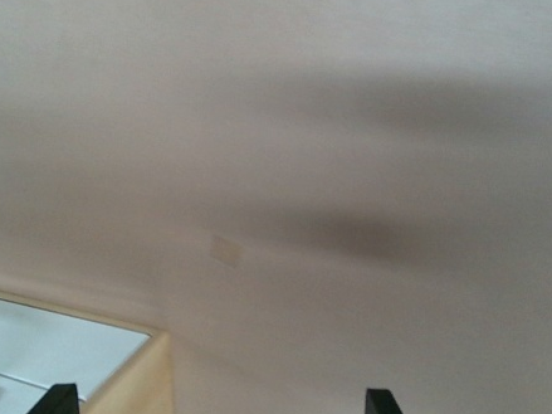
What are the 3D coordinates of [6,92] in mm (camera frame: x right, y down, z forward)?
(-254, -108, 449)

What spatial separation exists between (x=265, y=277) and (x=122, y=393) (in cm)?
15.9

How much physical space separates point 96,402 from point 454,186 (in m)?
0.321

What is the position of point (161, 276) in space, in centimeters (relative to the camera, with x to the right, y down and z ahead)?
(-10.9, 6.6, 45.6)

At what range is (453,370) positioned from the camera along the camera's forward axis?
39.2cm

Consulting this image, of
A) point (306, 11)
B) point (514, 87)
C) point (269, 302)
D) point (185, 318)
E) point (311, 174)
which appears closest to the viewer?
point (514, 87)

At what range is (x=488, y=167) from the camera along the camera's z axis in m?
0.339

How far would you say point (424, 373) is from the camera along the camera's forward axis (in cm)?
40.1

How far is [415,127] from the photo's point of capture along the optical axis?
34.6cm

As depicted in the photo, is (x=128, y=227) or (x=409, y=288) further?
(x=128, y=227)

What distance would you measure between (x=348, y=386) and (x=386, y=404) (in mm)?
315

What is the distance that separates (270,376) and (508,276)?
0.742 ft

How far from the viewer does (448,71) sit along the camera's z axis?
1.079 ft

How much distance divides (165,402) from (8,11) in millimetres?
396

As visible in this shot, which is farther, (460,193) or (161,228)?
(161,228)

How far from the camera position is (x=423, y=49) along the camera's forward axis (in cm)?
33.0

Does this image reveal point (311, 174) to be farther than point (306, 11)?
Yes

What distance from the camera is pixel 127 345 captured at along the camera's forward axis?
450mm

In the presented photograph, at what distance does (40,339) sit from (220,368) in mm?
175

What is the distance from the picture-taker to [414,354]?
0.399 m

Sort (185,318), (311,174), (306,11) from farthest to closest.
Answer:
(185,318)
(311,174)
(306,11)

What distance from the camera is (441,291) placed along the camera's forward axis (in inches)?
14.81

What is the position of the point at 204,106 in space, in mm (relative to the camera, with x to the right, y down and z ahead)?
(-58, -81, 391)
